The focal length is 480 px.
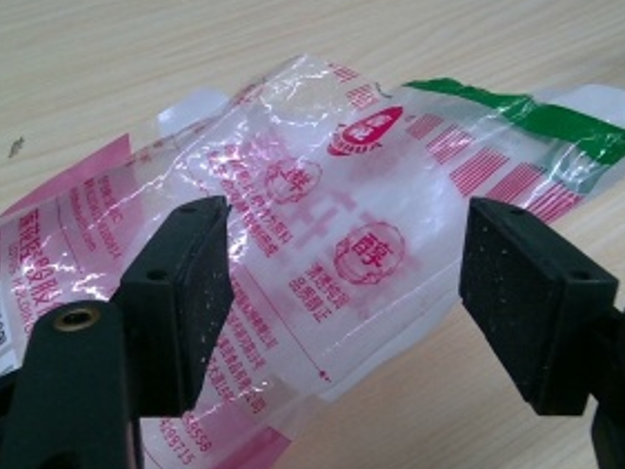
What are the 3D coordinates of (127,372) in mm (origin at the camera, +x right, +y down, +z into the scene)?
(-24, 18, 64)

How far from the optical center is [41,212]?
17.0cm

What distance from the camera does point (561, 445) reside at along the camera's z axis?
0.150 metres

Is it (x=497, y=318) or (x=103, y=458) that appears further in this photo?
(x=497, y=318)

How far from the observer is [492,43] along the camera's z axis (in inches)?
11.49

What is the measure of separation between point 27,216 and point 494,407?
0.175 meters

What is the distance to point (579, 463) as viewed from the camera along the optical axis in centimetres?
14.7

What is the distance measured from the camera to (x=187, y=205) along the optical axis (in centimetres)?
10.4

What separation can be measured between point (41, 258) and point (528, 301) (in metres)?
0.149

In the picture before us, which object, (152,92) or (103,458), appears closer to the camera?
(103,458)

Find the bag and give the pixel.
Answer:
[334,201]

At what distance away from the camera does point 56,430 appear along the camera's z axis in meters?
0.053

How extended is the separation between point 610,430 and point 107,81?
29.4 centimetres

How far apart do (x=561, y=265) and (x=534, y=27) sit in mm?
279

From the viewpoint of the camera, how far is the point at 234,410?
127 millimetres

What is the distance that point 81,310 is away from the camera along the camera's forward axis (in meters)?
0.073

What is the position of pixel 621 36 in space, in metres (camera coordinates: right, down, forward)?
(0.189, -0.121, 0.291)

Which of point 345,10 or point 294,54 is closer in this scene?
point 294,54
